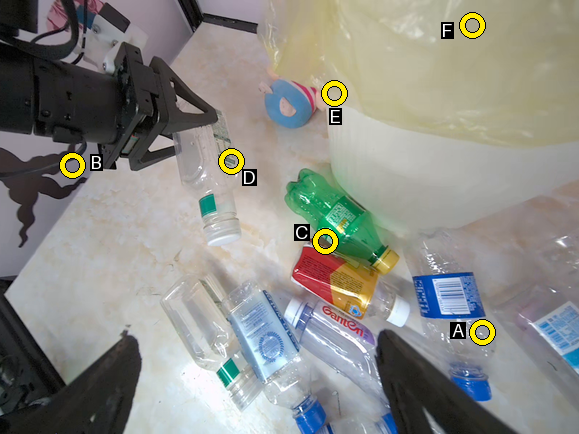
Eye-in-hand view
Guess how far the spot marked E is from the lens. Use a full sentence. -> The spot marked E lies at roughly 16.3 centimetres from the camera.
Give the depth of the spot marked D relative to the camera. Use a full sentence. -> Seen from the camera, the spot marked D lies at a depth of 27.2 centimetres.
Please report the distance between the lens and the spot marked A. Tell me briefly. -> The depth of the spot marked A is 27.2 centimetres.
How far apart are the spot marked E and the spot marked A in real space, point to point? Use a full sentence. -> The Euclidean distance from the spot marked E to the spot marked A measures 26.4 centimetres.
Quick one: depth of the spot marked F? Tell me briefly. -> The spot marked F sits 9.0 centimetres from the camera.
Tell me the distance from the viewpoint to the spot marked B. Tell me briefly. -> The depth of the spot marked B is 48.4 centimetres.
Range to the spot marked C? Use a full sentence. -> In this image, the depth of the spot marked C is roughly 36.5 centimetres.
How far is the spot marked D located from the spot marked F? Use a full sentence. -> distance from the spot marked D to the spot marked F is roughly 22.4 centimetres
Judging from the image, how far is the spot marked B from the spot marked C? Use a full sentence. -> The distance separating the spot marked B and the spot marked C is roughly 56.9 centimetres.
